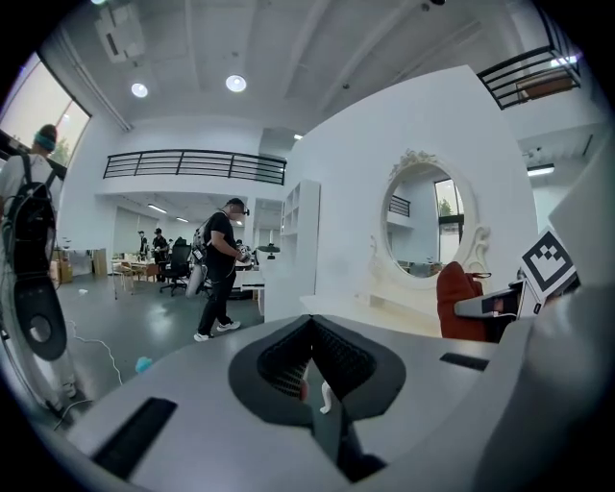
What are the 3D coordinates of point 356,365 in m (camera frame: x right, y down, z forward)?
(0.025, 0.063, 0.060)

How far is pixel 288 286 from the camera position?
1539mm

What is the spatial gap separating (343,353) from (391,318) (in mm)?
687

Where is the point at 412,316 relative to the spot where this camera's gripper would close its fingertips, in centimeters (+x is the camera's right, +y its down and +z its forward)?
(43.5, 25.3, 39.2)

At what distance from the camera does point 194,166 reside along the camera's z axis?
2.934 metres

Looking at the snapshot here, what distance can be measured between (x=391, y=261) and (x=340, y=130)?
1.480 metres

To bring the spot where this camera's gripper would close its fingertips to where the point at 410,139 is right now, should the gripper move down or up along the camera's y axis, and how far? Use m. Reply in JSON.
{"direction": "up", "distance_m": 0.651}

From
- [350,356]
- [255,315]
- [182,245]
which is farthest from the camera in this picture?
[182,245]

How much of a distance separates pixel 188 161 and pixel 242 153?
1.489 metres

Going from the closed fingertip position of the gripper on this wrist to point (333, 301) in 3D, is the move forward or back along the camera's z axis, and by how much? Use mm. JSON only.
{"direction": "forward", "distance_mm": 730}

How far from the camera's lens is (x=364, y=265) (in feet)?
3.094

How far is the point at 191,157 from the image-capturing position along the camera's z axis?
2.873 m

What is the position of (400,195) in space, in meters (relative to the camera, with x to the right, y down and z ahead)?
(0.538, -0.289, 0.745)

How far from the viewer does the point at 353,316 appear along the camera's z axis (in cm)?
63.5

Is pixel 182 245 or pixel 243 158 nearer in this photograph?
pixel 182 245

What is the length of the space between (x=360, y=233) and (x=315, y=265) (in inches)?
30.59

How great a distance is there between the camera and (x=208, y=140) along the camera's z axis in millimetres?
3080

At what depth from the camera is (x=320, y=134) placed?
1.835 metres

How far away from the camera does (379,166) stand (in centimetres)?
85.8

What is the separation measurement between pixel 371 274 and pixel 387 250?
7.13 inches

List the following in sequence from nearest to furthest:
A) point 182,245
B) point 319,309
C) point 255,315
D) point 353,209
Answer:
point 319,309
point 353,209
point 255,315
point 182,245

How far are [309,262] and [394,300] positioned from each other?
1110mm

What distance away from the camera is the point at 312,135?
2.108m

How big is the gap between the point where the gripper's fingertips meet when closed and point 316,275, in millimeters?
1561

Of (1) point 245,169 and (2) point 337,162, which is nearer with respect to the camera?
(2) point 337,162

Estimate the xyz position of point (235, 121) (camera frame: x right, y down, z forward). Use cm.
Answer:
(-219.4, -374.4, 333.6)
